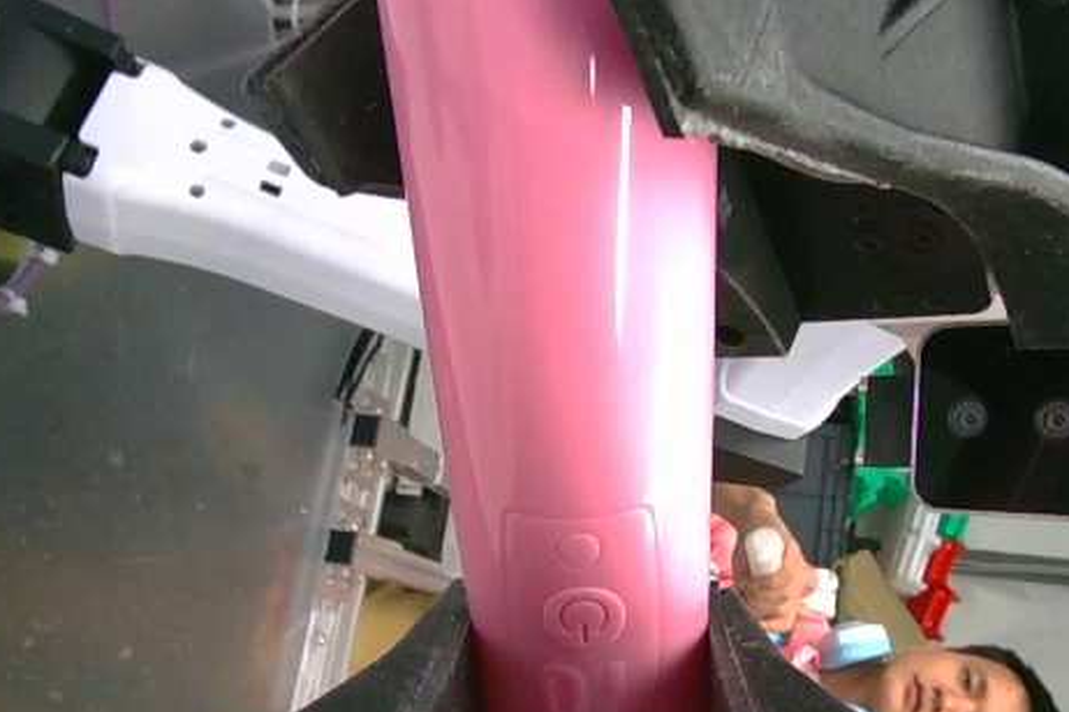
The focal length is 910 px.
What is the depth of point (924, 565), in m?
2.248
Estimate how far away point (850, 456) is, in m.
2.181
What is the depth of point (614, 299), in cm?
9.0
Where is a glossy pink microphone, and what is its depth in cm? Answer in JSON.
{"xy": [561, 220], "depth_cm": 8.6}
